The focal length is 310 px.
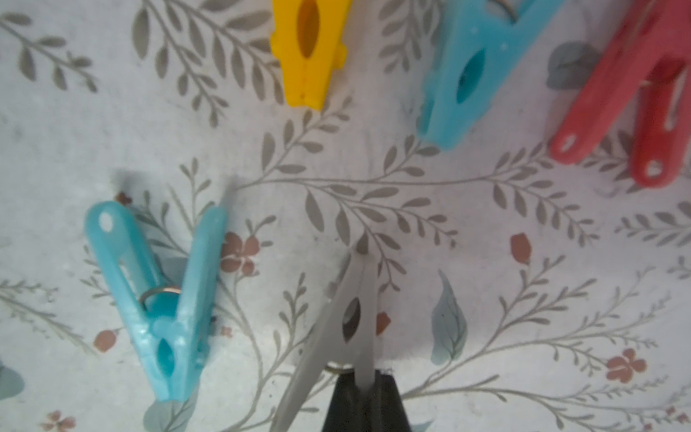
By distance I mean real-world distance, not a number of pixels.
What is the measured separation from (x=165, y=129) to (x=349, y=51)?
0.051m

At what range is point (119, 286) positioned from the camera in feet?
0.282

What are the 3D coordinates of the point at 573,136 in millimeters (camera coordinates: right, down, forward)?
(60, -20, 79)

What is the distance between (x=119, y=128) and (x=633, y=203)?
0.481ft

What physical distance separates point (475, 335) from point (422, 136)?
6.6 cm

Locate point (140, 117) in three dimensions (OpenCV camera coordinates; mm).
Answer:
(-52, -23, 84)

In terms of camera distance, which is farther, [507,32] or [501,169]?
[501,169]

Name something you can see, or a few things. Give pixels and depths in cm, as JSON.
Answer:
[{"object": "grey clothespin", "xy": [342, 325], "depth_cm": 8.8}, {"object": "teal clothespin", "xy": [164, 311], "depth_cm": 8.9}]

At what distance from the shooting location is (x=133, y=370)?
0.106 meters

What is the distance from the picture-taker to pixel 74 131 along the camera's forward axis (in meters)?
0.085

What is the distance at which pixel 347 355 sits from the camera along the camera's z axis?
0.294 ft

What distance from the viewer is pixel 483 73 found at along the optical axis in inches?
2.70

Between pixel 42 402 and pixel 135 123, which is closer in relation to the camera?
pixel 135 123

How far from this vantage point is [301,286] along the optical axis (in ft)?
0.320

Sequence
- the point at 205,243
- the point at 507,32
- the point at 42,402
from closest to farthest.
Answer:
1. the point at 507,32
2. the point at 205,243
3. the point at 42,402

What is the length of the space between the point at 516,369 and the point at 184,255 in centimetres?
11.5

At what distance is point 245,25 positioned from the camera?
77mm

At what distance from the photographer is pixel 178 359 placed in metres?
0.090
